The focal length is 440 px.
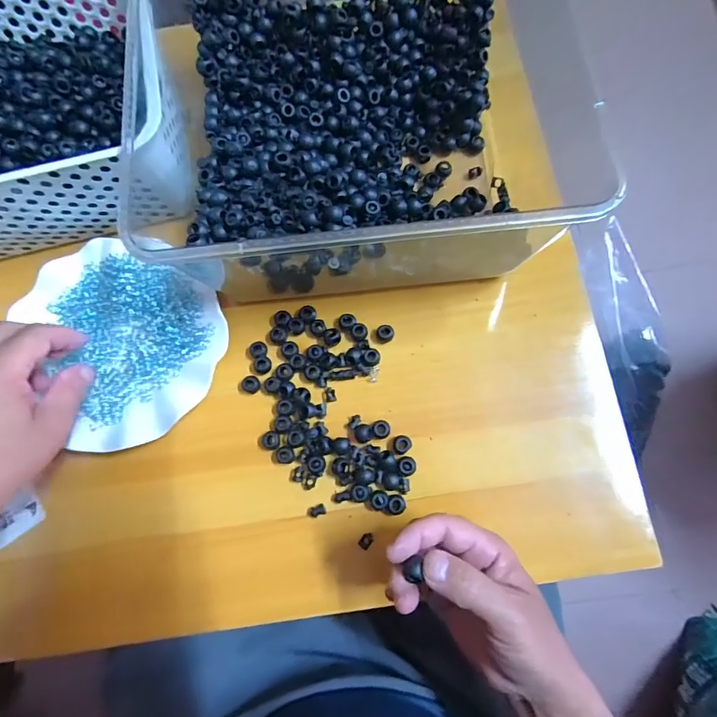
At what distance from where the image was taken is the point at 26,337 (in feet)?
0.986

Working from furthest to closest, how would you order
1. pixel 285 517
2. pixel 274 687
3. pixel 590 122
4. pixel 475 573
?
pixel 590 122 → pixel 274 687 → pixel 285 517 → pixel 475 573

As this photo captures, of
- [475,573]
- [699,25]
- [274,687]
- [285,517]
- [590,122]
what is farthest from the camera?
[590,122]

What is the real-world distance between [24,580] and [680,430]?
44.51 inches

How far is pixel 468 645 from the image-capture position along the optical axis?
0.301 m

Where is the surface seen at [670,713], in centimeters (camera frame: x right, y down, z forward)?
(47.8, 54.5, 67.5)

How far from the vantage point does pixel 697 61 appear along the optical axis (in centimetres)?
120.0

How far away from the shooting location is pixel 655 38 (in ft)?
4.174

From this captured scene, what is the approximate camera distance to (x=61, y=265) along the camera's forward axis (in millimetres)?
392

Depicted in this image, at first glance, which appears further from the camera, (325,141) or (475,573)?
(325,141)

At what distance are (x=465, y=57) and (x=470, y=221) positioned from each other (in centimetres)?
25.5

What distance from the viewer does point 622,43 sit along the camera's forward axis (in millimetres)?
1366

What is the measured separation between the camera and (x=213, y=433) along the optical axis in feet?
1.232

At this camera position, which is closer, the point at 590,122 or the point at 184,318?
the point at 184,318

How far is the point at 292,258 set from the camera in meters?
0.393

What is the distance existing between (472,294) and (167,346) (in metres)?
0.271

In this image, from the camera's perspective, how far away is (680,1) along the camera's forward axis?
46.60 inches

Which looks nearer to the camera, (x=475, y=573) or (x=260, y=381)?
(x=475, y=573)

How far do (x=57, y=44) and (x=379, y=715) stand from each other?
66.8cm

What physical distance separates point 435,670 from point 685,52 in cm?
163.3

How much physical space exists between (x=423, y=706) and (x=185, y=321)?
1.250 ft

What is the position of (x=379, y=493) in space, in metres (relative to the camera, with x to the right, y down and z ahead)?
(0.017, 0.108, 0.352)

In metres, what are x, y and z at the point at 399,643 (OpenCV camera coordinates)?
(0.037, 0.260, 0.402)
